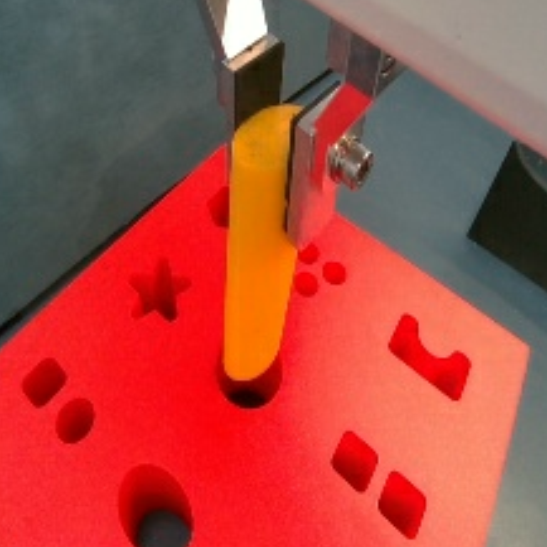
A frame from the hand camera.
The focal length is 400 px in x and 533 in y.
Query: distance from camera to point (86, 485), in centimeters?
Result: Approximately 17.1 cm
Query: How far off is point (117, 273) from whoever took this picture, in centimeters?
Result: Approximately 23.2 cm
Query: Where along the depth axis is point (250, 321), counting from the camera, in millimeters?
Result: Approximately 168 mm
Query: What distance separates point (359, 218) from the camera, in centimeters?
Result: Approximately 35.5 cm
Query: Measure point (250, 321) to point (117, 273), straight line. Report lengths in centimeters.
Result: Approximately 10.6 cm
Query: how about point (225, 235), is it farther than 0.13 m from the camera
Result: Yep
